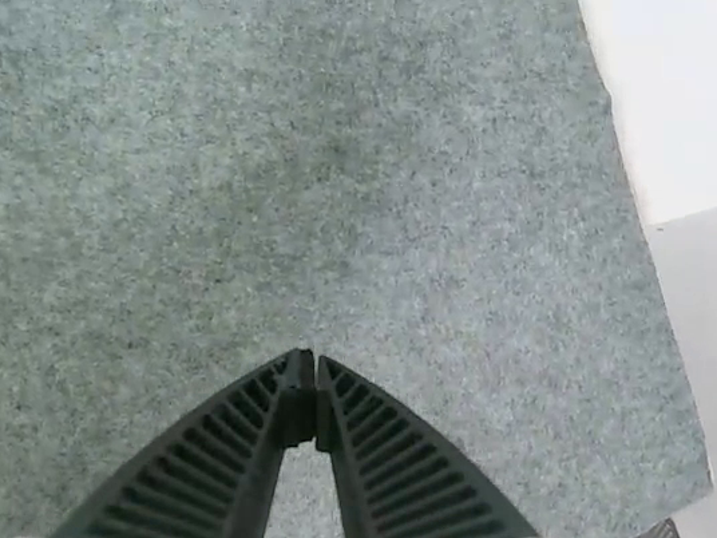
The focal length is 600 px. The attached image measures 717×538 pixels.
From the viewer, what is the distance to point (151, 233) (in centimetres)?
31.8

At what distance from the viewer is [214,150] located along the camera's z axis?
1.101 ft

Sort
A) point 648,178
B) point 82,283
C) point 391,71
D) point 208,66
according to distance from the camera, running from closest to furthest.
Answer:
point 82,283 → point 208,66 → point 391,71 → point 648,178

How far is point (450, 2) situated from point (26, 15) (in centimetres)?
25.6

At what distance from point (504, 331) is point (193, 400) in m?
0.200

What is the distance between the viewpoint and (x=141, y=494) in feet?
0.286

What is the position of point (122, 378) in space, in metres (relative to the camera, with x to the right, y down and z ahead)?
(-0.119, 0.055, 0.305)

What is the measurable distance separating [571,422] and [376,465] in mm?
343

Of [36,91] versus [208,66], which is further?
[208,66]

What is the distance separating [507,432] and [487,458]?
2.1 cm

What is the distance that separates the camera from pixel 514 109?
1.364 feet

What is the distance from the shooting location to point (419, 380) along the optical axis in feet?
1.203

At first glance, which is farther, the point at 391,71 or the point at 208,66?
the point at 391,71

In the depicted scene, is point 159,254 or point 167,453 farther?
point 159,254

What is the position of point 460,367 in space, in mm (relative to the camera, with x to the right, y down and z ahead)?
(64, 62, 378)

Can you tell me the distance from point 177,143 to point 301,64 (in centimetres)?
9.0

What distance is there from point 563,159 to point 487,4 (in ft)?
0.391

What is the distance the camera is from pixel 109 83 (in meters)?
0.320

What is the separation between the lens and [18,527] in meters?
0.280

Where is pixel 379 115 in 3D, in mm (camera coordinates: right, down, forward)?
(13, -95, 376)

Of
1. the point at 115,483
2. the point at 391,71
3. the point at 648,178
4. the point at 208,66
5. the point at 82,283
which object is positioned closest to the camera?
the point at 115,483

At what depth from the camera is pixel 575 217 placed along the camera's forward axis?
426mm

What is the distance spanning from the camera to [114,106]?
0.319 meters
